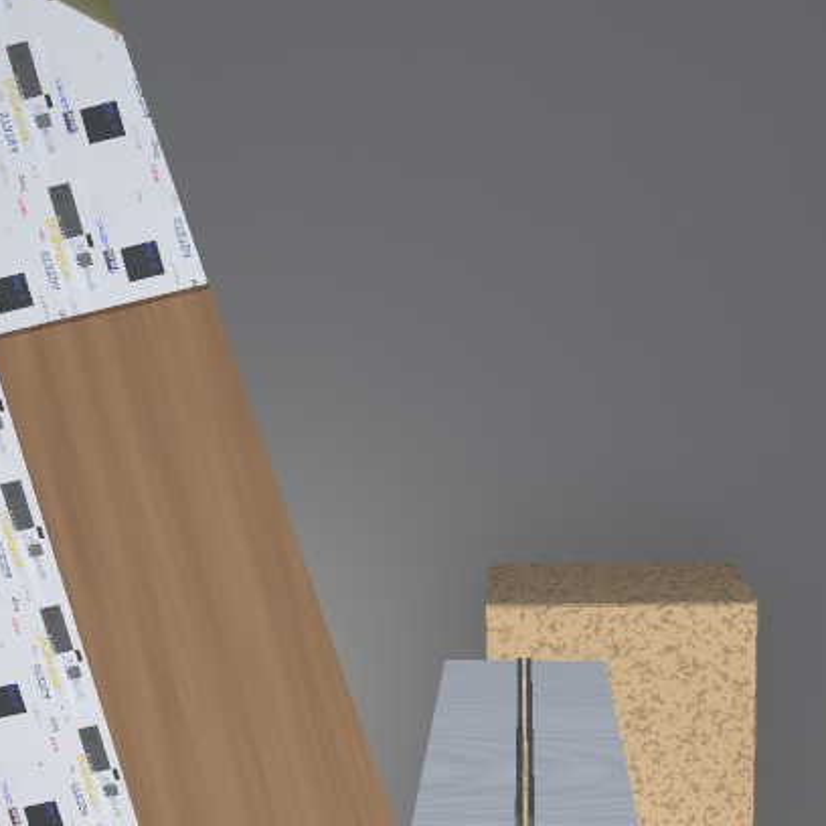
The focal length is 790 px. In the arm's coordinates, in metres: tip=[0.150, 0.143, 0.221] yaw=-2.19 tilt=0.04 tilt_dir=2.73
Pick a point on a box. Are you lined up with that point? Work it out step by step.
Box: pixel (654, 667)
Where the gripper would land: (520, 471)
Gap right in the image: about 0.040 m
Gap up in the image: about -0.050 m
Image right, in the arm's axes = (cos(yaw), sin(yaw)) = (cos(-2.19), sin(-2.19)) = (-0.580, -0.814)
Image up, in the arm's axes = (-sin(yaw), cos(yaw)) = (0.814, -0.580)
Move = gap right * image right + gap up * image up = 0.040 * (-0.580, -0.814) + (-0.050) * (0.814, -0.580) = (-0.064, -0.004) m
Target = tip + move = (0.150, 0.143) + (-0.064, -0.004) = (0.086, 0.139) m
Distance to move = sqrt((-0.064)^2 + (-0.004)^2) = 0.064 m
Lined up (within 0.02 m)? 0.064 >= 0.02, so no
